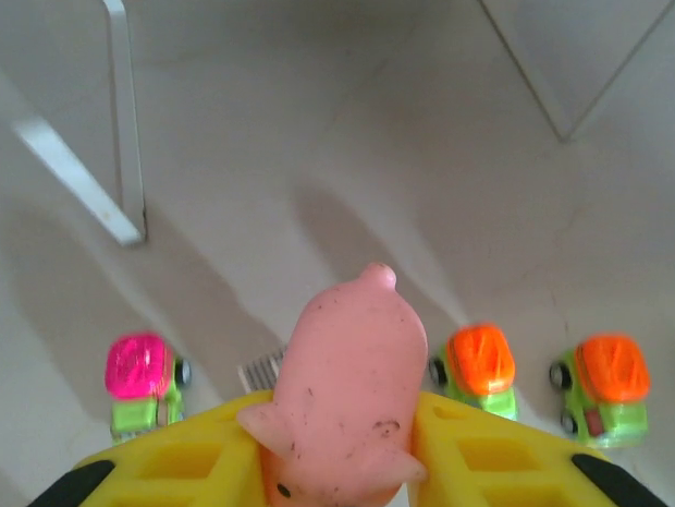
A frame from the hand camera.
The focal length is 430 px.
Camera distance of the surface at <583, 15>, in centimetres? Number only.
33.7

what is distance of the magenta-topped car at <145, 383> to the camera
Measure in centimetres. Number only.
18.2

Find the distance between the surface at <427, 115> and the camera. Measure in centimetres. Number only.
29.0

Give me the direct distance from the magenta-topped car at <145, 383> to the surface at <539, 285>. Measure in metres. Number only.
0.209

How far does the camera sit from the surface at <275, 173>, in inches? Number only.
10.5

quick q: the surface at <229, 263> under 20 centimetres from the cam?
nope

